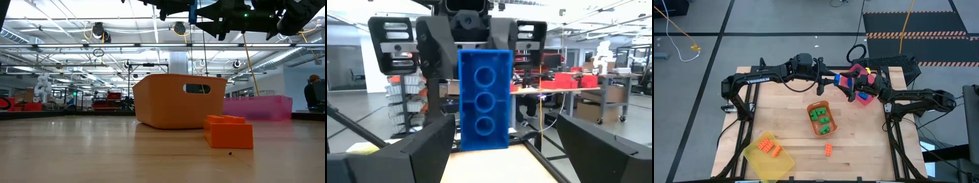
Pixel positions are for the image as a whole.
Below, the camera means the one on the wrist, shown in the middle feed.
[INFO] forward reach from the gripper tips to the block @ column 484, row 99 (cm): 0.5
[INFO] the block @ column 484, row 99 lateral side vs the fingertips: left
